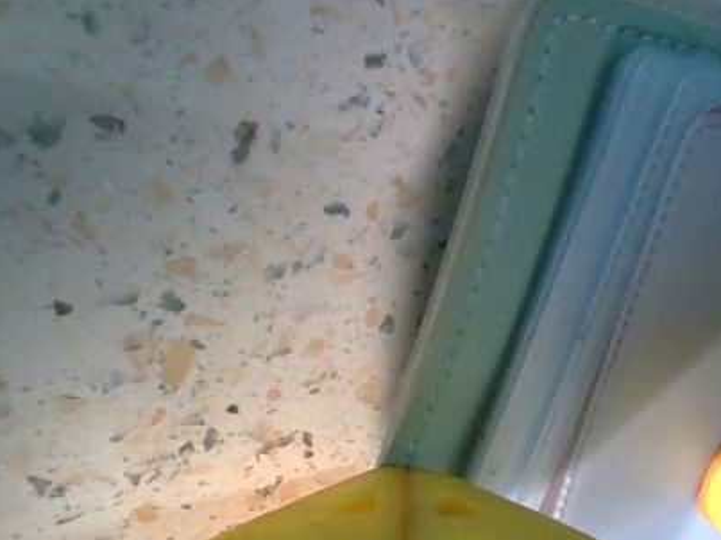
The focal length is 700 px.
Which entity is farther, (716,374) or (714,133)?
(716,374)

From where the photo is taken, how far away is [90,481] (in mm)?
76

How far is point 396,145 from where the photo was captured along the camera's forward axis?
0.242 feet

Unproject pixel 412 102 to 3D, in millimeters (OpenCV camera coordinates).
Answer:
(5, -18, 72)

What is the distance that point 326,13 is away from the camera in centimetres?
6.5

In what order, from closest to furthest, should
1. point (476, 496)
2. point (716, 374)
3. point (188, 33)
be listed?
point (188, 33) → point (476, 496) → point (716, 374)

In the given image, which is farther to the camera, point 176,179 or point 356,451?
point 356,451

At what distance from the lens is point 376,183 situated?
7.5cm

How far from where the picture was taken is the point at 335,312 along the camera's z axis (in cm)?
8.0

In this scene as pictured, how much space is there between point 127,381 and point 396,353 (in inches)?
1.24

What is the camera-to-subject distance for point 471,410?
3.56 inches

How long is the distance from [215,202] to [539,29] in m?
0.038

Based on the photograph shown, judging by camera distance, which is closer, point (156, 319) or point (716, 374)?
point (156, 319)

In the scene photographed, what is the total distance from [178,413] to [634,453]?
0.228 ft

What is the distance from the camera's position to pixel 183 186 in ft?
0.218

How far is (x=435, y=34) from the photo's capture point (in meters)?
0.070

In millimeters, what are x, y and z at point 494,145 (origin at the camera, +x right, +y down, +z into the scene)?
(15, -14, 76)

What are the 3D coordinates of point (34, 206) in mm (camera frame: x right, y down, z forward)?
(-28, -6, 62)

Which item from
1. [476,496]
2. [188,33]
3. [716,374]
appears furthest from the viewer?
[716,374]

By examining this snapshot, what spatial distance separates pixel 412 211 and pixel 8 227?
4.0cm

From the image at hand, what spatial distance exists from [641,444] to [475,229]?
0.051 metres

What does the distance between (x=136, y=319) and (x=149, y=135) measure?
0.019 m

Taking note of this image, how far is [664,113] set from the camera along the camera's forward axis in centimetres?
8.0
